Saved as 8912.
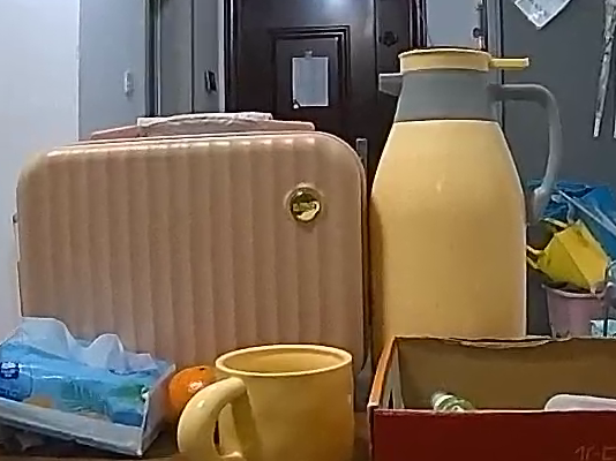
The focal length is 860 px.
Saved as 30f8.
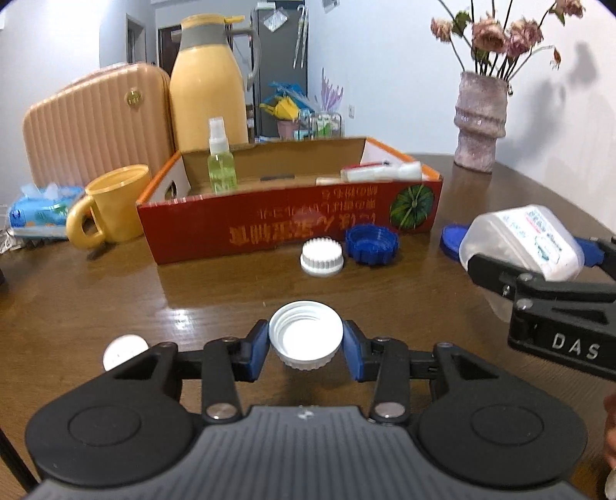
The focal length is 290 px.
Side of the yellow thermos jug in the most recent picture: left.
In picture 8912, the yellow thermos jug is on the right.
